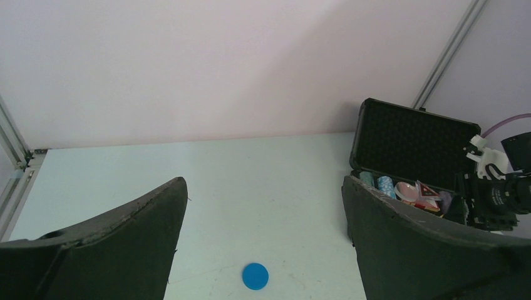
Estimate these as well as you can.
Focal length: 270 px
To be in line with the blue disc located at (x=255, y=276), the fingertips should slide 0.8 in to the left.
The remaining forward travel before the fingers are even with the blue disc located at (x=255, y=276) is 2.3 in.
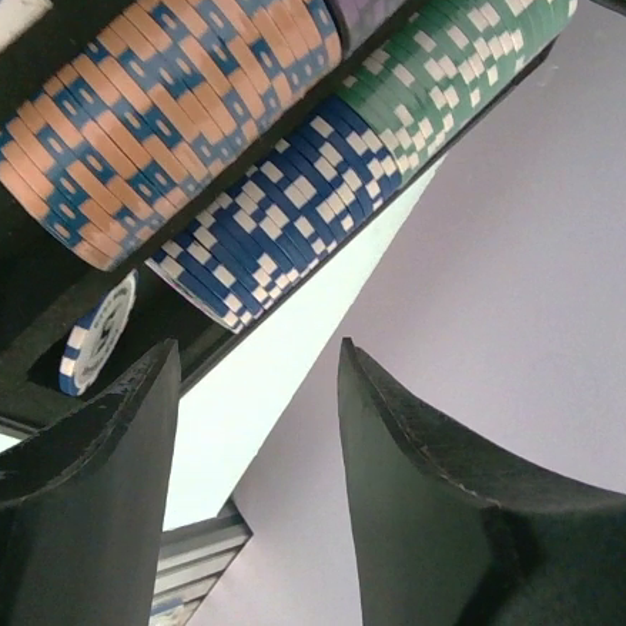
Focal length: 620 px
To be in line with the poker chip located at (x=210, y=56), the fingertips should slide 0.3 in to the left.
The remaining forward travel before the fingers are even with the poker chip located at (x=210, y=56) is 0.9 in.
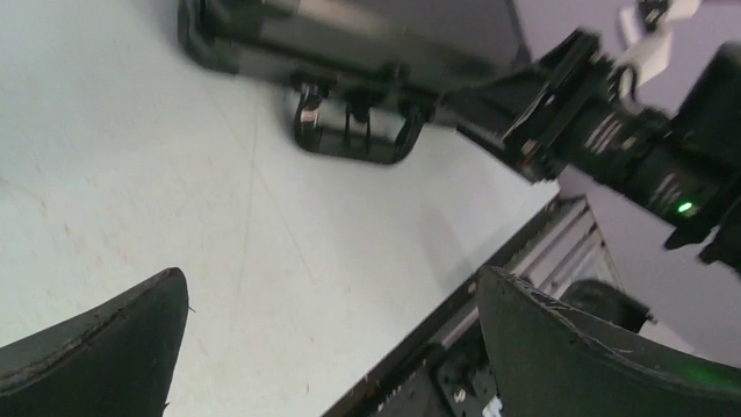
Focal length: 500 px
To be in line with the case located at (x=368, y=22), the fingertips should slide 1.1 in to the right.
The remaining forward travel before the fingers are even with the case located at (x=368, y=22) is 11.3 in.
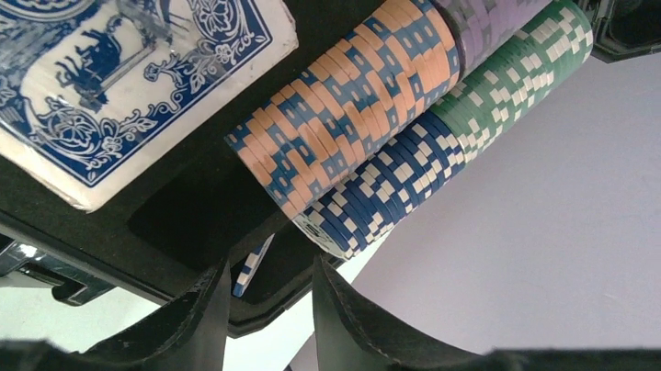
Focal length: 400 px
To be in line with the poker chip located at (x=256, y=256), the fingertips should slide 0.2 in to the left.
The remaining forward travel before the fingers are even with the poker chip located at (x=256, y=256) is 0.2 in.
